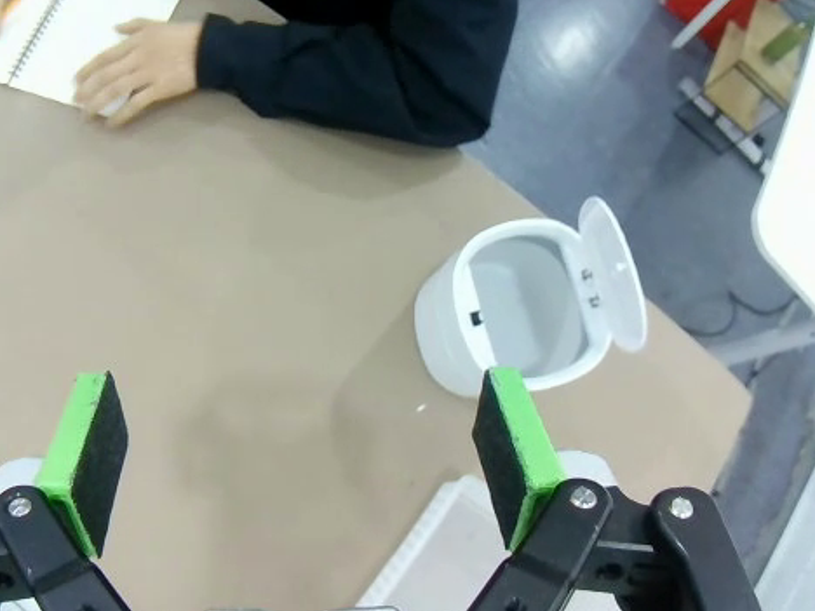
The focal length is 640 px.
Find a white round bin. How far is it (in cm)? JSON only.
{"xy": [535, 298], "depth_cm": 59.4}
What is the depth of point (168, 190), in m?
0.602
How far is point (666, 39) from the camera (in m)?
1.925
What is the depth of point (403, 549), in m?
0.524
